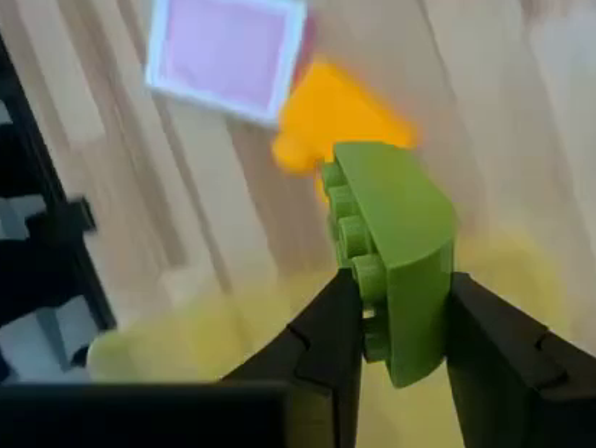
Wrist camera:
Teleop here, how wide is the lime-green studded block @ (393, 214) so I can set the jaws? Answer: 19 mm
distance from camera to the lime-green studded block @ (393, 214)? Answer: 98 mm
